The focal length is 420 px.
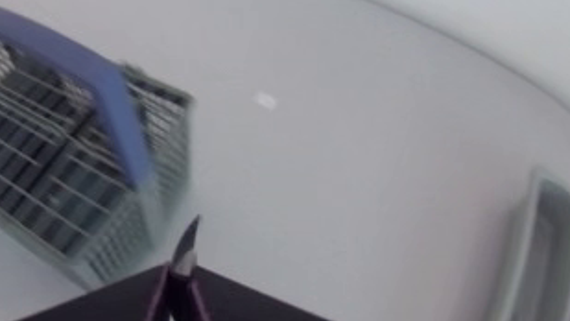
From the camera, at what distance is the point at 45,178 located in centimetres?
24.0

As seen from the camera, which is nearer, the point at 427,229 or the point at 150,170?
the point at 150,170

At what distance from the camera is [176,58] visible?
18.67 inches

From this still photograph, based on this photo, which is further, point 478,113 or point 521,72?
point 521,72

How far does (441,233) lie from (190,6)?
1.374 feet

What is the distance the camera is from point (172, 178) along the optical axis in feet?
1.05

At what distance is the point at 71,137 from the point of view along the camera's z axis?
25.7 centimetres

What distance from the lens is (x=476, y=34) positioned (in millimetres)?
587

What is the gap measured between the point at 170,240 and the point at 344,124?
8.85 inches

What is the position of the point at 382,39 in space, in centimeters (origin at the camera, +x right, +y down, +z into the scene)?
(14.0, -16.3, 55.5)

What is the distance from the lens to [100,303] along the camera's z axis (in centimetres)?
6.1

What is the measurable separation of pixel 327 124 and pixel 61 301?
320 mm

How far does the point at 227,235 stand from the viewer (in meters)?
0.37

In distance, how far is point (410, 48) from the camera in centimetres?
55.6

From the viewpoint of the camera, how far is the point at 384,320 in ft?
1.16

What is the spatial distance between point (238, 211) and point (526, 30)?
1.666 ft

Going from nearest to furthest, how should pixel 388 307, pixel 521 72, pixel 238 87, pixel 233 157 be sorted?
1. pixel 388 307
2. pixel 233 157
3. pixel 238 87
4. pixel 521 72

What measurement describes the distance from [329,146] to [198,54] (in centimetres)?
19.0

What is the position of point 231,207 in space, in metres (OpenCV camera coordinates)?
(-0.049, 0.044, 0.385)

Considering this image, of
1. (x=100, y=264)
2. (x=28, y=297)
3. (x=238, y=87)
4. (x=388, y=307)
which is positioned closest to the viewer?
(x=100, y=264)

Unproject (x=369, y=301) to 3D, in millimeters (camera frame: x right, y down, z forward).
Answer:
(81, 125, 360)

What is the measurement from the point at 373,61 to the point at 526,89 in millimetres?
269

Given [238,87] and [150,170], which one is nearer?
[150,170]
